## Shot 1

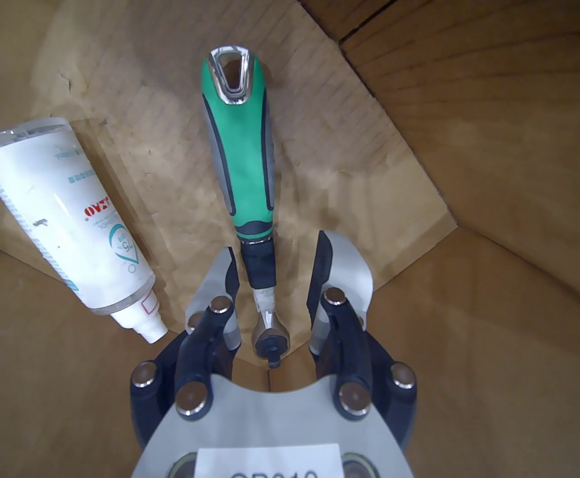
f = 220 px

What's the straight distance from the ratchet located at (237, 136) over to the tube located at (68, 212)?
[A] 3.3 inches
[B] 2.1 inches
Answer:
A
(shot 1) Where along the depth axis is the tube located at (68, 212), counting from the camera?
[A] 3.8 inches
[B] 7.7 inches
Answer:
A
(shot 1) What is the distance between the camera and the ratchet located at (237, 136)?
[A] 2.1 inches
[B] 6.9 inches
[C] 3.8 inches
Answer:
C
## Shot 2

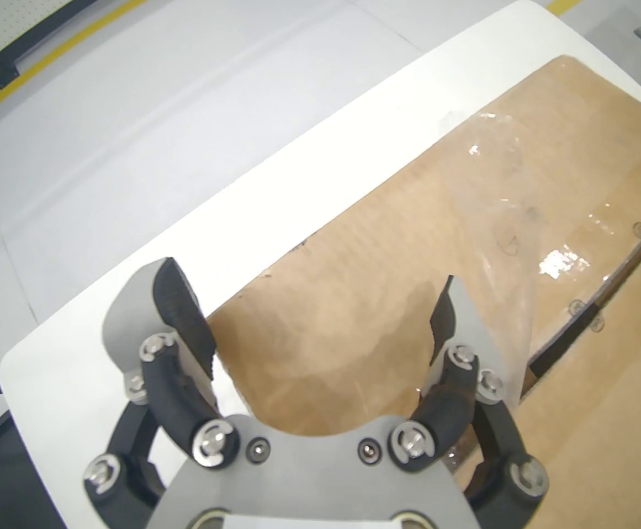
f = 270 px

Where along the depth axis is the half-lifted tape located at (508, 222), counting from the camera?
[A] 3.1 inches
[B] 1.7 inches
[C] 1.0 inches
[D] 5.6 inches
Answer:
D
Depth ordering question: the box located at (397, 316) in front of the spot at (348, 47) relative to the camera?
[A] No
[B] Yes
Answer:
B
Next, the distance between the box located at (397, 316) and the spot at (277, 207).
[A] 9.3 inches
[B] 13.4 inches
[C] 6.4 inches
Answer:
A
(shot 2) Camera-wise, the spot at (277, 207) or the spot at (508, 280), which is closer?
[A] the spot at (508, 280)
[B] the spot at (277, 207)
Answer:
A
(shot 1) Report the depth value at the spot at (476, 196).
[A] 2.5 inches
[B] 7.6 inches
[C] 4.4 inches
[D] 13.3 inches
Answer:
C
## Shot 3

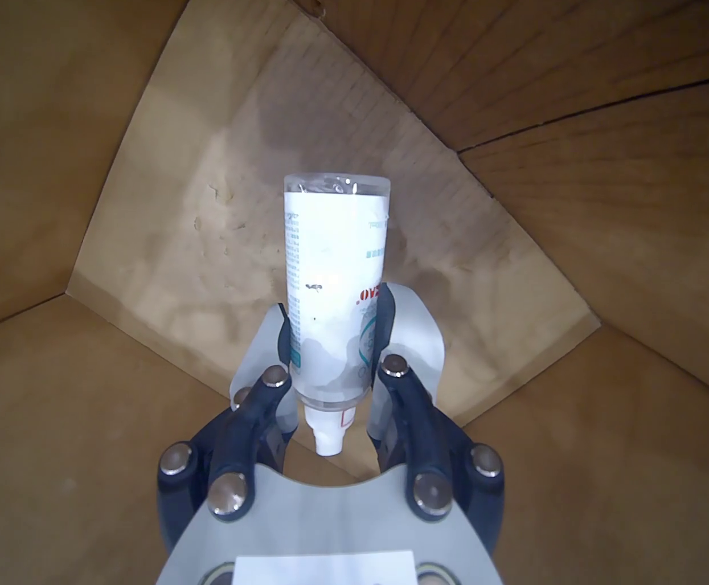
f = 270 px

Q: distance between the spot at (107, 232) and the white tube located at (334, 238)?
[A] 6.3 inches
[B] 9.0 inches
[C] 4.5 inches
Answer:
A
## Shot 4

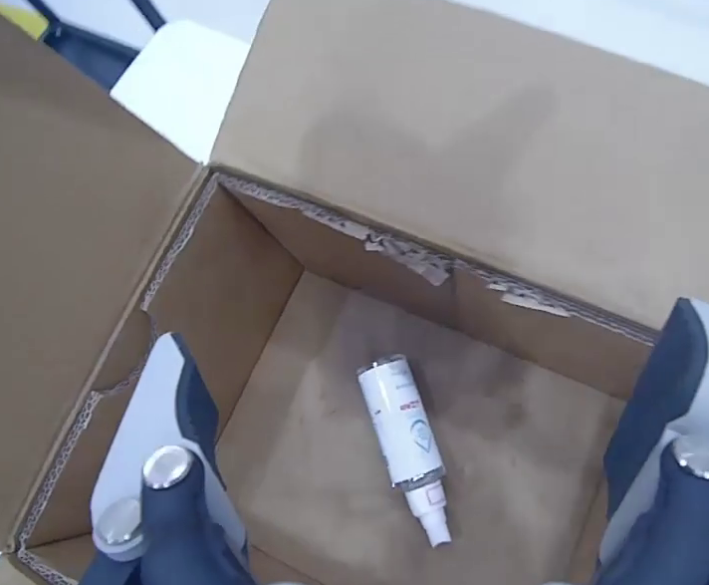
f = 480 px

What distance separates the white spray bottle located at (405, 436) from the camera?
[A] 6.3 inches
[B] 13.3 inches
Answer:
B
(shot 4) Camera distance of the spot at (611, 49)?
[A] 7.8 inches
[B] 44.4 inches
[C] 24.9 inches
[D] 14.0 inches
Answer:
B
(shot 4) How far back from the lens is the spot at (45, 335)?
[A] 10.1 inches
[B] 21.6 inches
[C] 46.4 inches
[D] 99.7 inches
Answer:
A
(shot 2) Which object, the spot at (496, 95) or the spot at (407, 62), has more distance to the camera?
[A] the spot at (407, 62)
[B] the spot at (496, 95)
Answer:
A
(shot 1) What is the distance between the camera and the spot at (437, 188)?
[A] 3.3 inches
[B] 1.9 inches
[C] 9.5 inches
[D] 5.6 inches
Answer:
D
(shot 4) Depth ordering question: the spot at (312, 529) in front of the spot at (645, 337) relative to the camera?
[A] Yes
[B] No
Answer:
B
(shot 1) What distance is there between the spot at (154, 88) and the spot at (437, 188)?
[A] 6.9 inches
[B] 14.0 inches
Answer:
A
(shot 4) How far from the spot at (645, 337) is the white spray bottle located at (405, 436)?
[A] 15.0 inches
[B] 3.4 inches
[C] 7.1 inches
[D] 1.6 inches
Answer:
C
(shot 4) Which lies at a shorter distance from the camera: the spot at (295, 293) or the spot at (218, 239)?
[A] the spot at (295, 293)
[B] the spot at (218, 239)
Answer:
B
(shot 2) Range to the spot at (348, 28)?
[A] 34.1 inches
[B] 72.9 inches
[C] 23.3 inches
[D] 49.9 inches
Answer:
D
